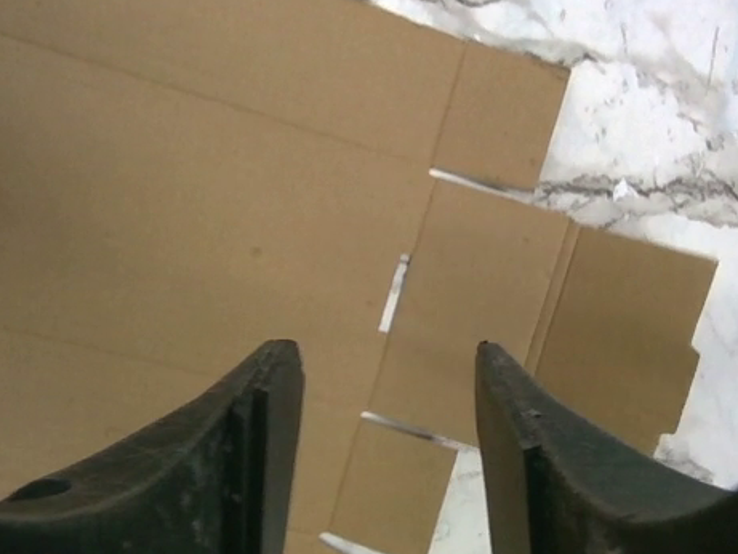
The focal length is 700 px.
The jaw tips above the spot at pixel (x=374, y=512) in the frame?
Yes.
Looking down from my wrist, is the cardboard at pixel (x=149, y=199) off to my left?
Yes
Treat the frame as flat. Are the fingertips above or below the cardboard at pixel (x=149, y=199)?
In the frame, the fingertips are below the cardboard at pixel (x=149, y=199).
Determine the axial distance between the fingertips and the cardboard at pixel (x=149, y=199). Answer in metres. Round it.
0.09 metres from the fingertips.
